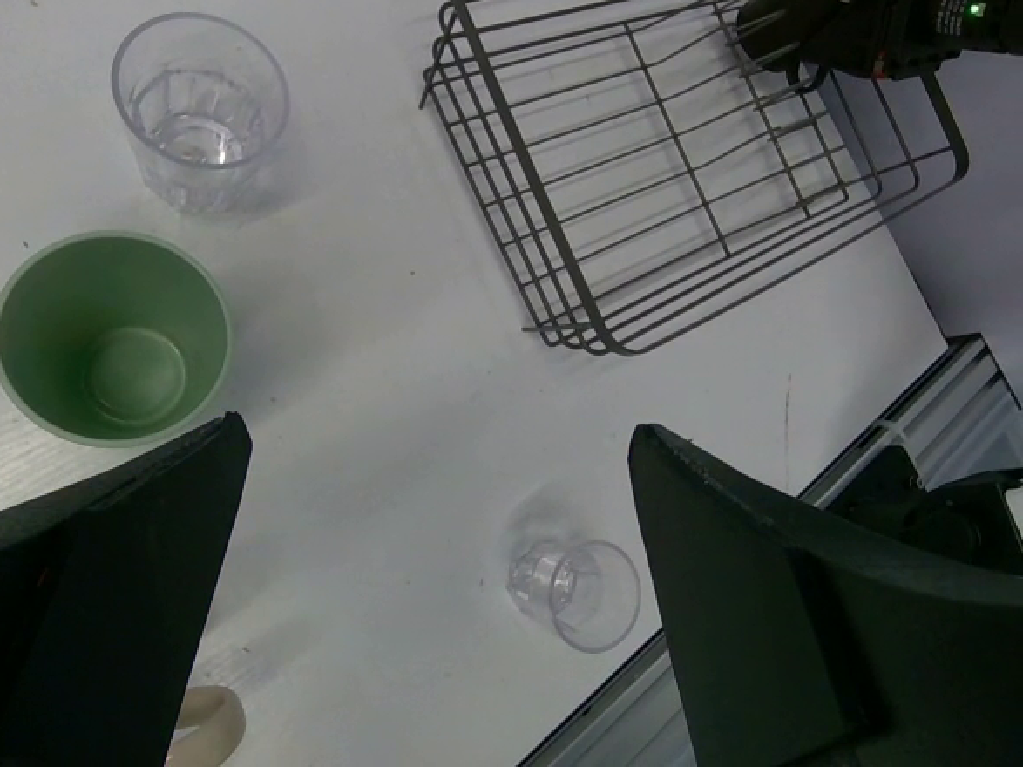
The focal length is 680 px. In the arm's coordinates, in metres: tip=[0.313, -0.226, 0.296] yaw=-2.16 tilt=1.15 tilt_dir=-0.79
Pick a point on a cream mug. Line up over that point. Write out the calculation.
Cream mug: pixel (211, 710)
Going straight down, the gripper lands at: (261, 479)
Offset right in the picture ≈ -0.026 m
Offset up in the picture ≈ -0.100 m
Picture right, in the arm's axes = (cos(yaw), sin(yaw)) = (cos(-2.16), sin(-2.16)) = (-0.556, -0.831)
Picture up, in the arm's axes = (-sin(yaw), cos(yaw)) = (0.831, -0.556)
Move = offset right × picture right + offset up × picture up = -0.026 × (-0.556, -0.831) + (-0.100) × (0.831, -0.556) = (-0.069, 0.077) m
Goal = tip + move = (0.313, -0.226) + (-0.069, 0.077) = (0.244, -0.149) m
Length of the move = √((-0.069)² + 0.077²) = 0.103 m
Lined up already (within 0.02 m)? 0.103 ≥ 0.02, so no
